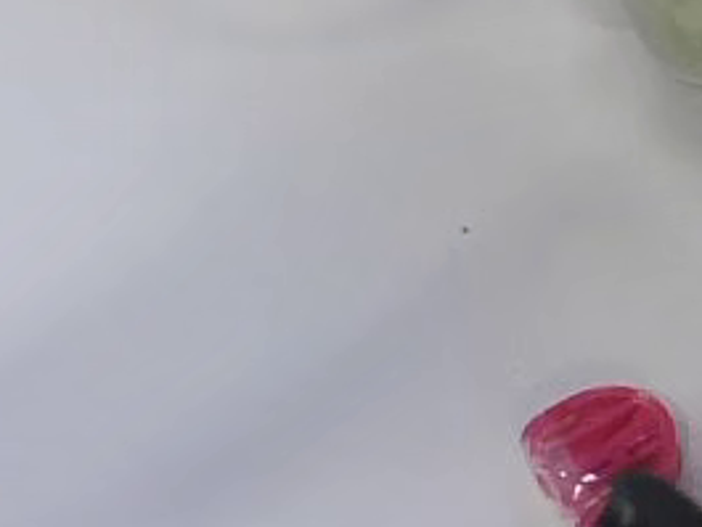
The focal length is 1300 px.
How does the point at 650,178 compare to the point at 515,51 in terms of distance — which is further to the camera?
the point at 515,51

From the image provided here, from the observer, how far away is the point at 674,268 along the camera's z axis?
1.385 ft

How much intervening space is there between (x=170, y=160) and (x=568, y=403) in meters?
0.21

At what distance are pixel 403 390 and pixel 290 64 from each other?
0.562ft

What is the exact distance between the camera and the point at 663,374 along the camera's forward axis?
0.40 m

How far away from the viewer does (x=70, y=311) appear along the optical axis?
489 mm

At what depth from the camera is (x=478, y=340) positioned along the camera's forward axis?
427mm

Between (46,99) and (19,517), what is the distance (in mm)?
210

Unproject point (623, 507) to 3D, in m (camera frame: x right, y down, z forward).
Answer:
(0.023, 0.021, 0.113)

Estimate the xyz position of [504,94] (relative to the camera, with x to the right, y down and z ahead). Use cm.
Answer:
(5.7, -6.3, 48.9)

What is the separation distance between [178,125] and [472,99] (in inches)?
4.89

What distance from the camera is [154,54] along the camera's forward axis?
0.57 m

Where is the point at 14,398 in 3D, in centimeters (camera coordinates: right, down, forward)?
(-12.4, 5.0, 47.1)

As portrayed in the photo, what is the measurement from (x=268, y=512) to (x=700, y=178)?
0.588 ft

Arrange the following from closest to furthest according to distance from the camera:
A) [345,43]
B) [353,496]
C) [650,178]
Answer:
[353,496]
[650,178]
[345,43]

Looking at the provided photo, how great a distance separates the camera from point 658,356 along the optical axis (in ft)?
1.33

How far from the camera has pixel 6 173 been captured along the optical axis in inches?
21.64

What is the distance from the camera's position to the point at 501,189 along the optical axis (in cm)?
46.2

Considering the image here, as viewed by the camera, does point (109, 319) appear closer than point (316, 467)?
No

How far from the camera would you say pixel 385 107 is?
1.654ft

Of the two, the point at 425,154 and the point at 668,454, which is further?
the point at 425,154

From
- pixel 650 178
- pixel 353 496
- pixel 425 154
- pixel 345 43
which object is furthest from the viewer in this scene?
pixel 345 43

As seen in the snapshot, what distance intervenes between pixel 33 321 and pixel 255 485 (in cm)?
12.7
